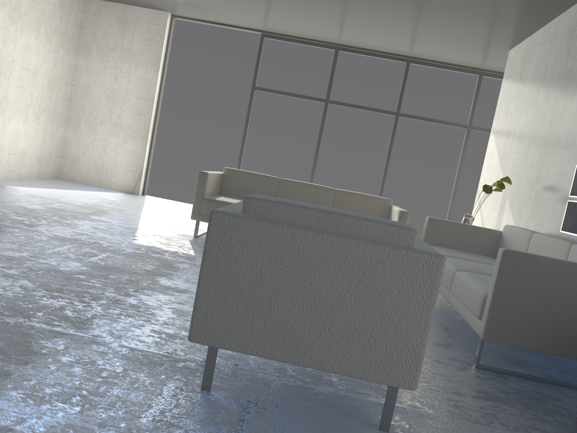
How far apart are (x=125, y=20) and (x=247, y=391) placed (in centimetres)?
634

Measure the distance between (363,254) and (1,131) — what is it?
5.50 meters

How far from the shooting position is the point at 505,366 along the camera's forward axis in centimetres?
251

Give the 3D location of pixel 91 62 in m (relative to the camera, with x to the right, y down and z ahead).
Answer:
(-2.70, -2.11, 6.83)

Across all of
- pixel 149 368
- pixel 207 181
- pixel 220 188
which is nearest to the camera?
pixel 149 368

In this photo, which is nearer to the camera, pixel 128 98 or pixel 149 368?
pixel 149 368

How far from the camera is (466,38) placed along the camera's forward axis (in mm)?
5422

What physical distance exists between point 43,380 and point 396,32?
530 centimetres

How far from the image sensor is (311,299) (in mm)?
1568

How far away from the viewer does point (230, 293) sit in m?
1.59

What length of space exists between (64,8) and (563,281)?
652cm

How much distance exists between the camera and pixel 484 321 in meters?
2.34

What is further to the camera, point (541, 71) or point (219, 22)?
point (219, 22)

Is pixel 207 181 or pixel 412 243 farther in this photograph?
pixel 207 181

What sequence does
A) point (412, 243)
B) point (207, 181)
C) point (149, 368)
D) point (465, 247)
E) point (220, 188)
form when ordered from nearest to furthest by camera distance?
point (412, 243) < point (149, 368) < point (465, 247) < point (207, 181) < point (220, 188)

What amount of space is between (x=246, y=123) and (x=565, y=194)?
433 cm

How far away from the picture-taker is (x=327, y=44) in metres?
6.69

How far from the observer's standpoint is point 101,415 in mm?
1382

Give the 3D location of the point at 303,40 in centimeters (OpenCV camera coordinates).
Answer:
(20, -236, 673)

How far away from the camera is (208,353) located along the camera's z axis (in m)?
1.63

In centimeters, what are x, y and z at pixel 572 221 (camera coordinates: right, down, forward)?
(200, 4, 351)

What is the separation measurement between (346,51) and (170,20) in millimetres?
2423

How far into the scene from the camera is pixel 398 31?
564cm
